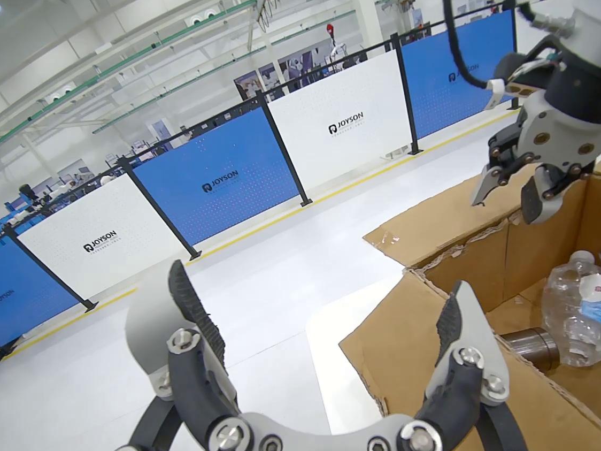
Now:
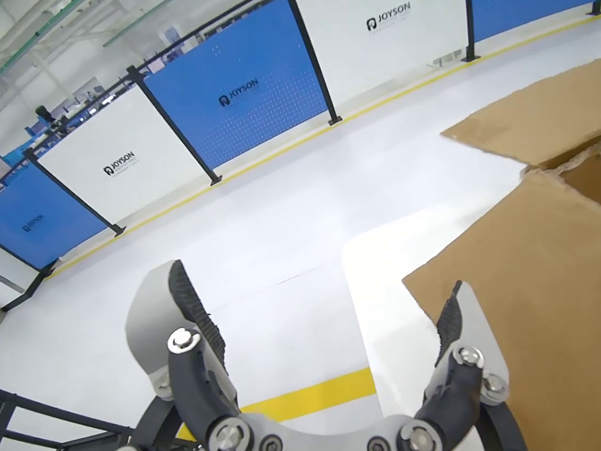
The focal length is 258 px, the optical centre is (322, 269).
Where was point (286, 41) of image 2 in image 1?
[262, 141]
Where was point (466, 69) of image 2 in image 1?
[412, 161]
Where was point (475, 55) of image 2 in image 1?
[419, 149]
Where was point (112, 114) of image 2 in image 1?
[98, 197]
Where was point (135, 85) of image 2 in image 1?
[124, 173]
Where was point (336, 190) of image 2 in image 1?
[308, 263]
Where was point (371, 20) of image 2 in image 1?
[332, 126]
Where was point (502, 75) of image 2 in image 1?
[442, 164]
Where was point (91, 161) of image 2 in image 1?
[72, 238]
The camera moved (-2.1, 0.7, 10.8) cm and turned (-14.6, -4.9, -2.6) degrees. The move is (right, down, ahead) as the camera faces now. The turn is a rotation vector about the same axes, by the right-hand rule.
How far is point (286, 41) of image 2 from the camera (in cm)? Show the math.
Same point in image 1: (262, 141)
Lens distortion: too large to triangulate
Estimated depth ≈ 204.3 cm
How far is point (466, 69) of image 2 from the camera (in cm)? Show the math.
Same point in image 1: (412, 161)
Lens distortion: too large to triangulate
Estimated depth ≈ 217.6 cm
